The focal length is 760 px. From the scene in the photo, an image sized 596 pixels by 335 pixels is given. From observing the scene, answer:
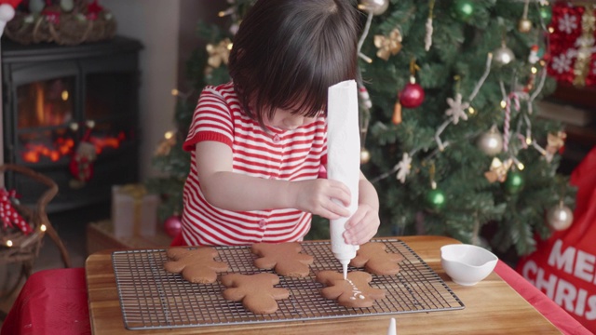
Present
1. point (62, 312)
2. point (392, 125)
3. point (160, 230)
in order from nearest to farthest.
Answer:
1. point (62, 312)
2. point (392, 125)
3. point (160, 230)

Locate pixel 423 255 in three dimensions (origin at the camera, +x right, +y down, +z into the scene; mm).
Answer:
(239, 168, 1457)

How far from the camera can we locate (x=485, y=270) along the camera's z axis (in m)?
1.32

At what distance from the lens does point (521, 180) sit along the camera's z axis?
7.91 feet

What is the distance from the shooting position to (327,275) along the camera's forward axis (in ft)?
4.17

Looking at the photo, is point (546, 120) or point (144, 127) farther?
point (144, 127)

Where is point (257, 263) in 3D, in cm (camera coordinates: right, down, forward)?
(-7, 17, 131)

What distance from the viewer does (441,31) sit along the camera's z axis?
7.37ft

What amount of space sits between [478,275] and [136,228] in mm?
1891

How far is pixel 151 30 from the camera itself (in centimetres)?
323

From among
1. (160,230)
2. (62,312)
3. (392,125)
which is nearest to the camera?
(62,312)

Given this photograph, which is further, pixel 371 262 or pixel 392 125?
pixel 392 125

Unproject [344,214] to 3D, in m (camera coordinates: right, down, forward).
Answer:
(0.07, 0.07, 1.18)

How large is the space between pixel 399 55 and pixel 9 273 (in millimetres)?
1645

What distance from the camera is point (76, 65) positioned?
10.0ft

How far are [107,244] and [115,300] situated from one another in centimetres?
184

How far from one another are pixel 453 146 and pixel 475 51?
0.30 metres

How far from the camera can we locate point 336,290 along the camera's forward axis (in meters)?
1.22

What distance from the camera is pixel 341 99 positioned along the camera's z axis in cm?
114

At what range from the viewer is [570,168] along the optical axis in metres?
2.86

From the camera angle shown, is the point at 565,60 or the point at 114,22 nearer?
the point at 565,60

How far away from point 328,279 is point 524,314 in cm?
32

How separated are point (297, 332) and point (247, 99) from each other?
0.49m
